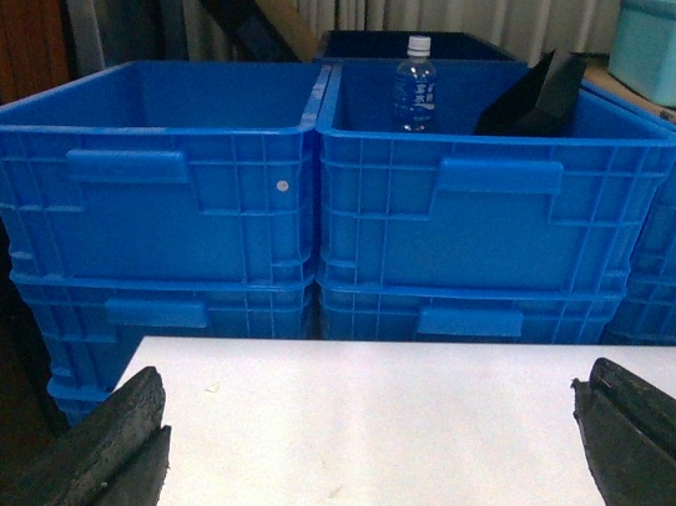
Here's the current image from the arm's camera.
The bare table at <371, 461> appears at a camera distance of 38.2 cm.
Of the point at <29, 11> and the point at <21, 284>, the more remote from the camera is the point at <29, 11>.
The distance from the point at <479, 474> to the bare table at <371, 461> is 8.2 cm.
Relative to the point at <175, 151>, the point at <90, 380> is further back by 14.2 cm.
